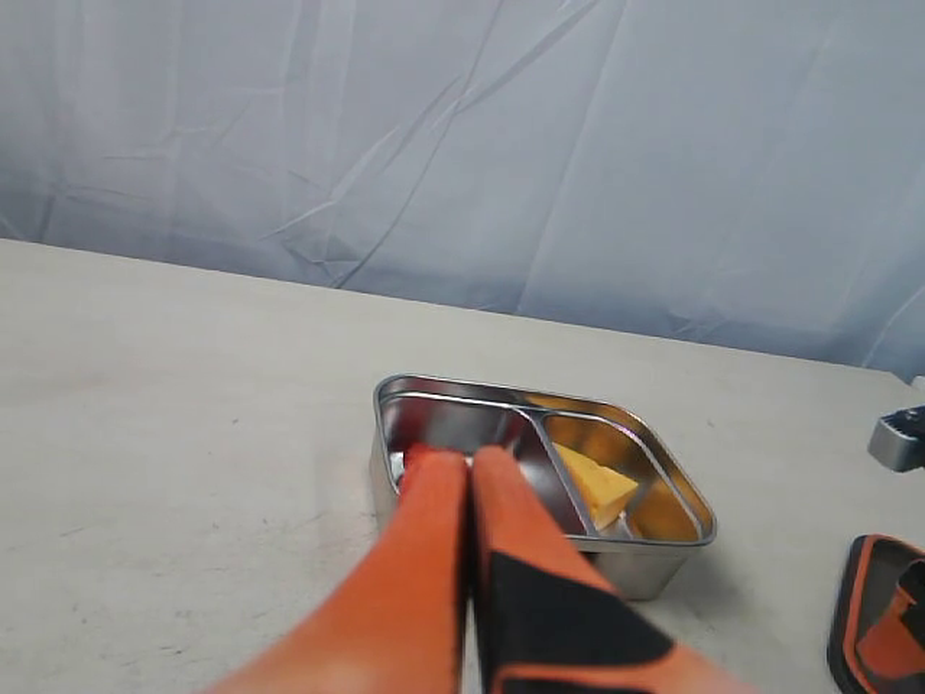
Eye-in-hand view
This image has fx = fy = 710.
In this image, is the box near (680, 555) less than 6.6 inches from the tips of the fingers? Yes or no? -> no
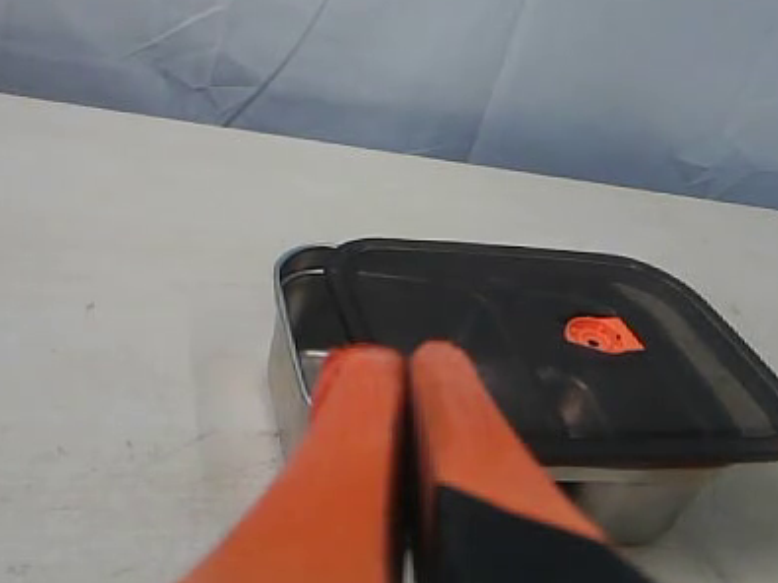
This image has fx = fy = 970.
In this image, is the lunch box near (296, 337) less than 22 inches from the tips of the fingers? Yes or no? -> yes
